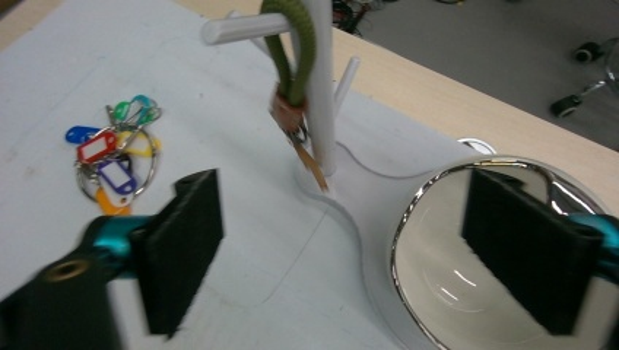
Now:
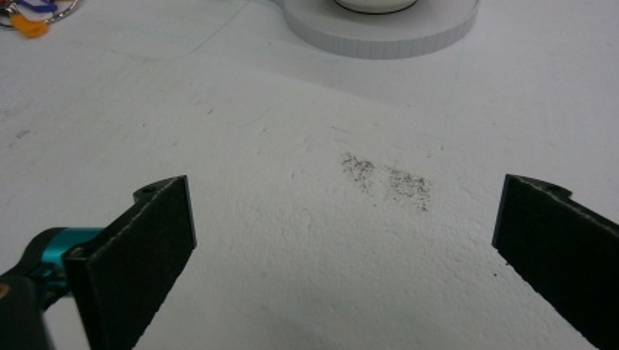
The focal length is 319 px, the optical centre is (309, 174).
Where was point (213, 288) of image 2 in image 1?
out of view
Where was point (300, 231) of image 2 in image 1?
out of view
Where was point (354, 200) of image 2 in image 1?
out of view
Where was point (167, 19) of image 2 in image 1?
[241, 227]
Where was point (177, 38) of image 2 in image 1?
[251, 269]
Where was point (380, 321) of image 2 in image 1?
out of view
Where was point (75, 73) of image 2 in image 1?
hidden
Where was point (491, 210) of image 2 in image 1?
out of view
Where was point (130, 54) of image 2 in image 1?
[208, 286]
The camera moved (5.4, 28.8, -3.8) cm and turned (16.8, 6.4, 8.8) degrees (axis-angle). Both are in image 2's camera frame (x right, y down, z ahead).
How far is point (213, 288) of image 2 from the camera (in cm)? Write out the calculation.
Match in image 1: out of view, so can't triangulate
Estimated depth ≈ 14.3 cm
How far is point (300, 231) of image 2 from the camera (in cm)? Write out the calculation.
Match in image 1: out of view, so can't triangulate
Estimated depth ≈ 15.8 cm
